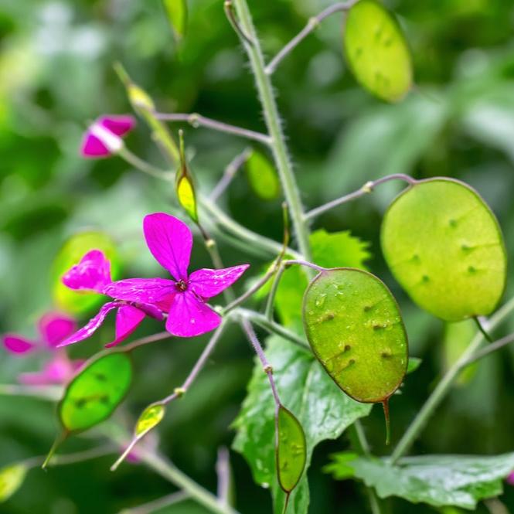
(1) Could a parallel gripper set to 0.05 meters close around the flat oval seed pod at pixel (446, 249)?
Solution: yes
(2) Could a parallel gripper set to 0.034 meters close around the green seed pod at pixel (357, 334)?
Solution: yes
(3) Distance of the green seed pod at pixel (357, 334) from the lens? Answer in a sentence.
Solution: The distance between the lens and the green seed pod at pixel (357, 334) is 0.258 meters.
(4) How long does the thin branching stem at pixel (215, 126) measure from end to end? Answer in a sentence.
Solution: End to end, the thin branching stem at pixel (215, 126) spans about 0.033 meters.
(5) How long is the green seed pod at pixel (357, 334) in actual size? Answer in a sentence.
Solution: From one end to the other, the green seed pod at pixel (357, 334) is roughly 0.041 meters.
(6) The flower cluster at pixel (154, 290) — how long is it? Answer in a sentence.
Solution: At full length, the flower cluster at pixel (154, 290) measures close to 0.040 meters.
